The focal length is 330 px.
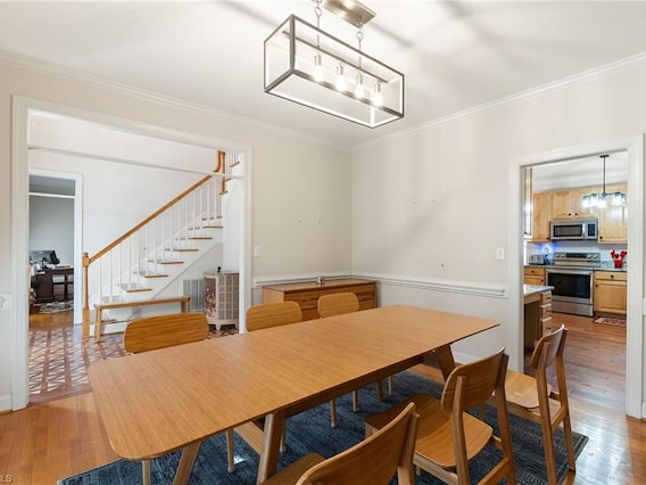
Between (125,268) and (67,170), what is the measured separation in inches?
67.8

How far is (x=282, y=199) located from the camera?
13.2 feet

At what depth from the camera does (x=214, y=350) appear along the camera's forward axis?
5.52ft

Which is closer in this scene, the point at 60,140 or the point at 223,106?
the point at 223,106

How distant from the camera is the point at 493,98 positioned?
3103 mm

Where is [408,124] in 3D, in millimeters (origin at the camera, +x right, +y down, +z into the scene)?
(1008, -1378, 3800)

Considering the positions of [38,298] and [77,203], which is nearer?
[77,203]

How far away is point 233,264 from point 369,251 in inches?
96.1

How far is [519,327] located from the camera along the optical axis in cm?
304

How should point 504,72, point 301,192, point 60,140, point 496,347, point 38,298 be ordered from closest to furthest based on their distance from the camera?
point 504,72, point 496,347, point 301,192, point 60,140, point 38,298

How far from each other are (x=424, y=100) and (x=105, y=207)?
5246 millimetres

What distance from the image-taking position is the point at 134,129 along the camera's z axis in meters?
2.99

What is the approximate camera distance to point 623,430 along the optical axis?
7.33ft

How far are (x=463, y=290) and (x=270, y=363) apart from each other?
8.56 feet

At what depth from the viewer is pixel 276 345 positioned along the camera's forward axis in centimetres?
176

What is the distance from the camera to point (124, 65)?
2.58m

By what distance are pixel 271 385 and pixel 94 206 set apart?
18.3ft

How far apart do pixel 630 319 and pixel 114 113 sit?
14.9 ft

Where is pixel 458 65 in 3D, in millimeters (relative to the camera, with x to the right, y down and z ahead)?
(1061, -1378, 2524)

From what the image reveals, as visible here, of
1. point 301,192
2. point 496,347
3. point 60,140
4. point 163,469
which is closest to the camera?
point 163,469

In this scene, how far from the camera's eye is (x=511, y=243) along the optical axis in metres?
3.06

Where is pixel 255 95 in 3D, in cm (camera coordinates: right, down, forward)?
(-64, -139, 309)
